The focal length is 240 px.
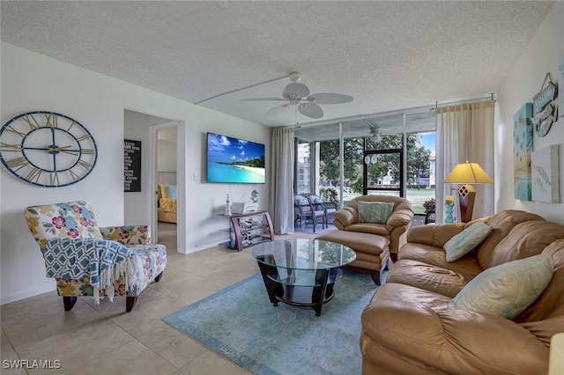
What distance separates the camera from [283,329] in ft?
5.98

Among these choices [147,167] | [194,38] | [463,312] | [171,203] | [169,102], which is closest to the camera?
[463,312]

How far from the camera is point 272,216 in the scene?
5.50 meters

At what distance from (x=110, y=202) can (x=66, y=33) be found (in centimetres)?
174

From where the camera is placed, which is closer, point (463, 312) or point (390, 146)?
point (463, 312)

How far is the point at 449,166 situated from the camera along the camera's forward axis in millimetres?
3684

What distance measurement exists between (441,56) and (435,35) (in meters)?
0.44

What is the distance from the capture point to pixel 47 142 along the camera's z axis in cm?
248

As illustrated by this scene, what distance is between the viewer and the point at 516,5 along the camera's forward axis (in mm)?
1714

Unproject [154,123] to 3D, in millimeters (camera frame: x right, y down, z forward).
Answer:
(-2216, -1112, 4242)

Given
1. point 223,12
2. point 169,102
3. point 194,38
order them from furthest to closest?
point 169,102, point 194,38, point 223,12

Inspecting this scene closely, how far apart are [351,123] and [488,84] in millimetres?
2192

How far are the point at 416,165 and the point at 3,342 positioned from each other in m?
5.26

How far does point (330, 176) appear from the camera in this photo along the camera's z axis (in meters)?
5.37

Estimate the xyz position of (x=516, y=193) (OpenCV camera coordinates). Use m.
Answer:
(2.30, 0.06, 2.39)

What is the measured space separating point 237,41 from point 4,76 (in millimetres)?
2160

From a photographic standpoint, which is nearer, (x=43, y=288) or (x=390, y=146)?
(x=43, y=288)

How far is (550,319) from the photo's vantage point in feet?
2.94

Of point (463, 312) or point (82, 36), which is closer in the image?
point (463, 312)

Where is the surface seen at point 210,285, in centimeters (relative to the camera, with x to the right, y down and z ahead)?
(-77, 105, 261)

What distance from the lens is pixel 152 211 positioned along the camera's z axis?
171 inches

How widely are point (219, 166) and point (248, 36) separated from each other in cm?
248

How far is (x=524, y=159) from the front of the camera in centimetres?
221
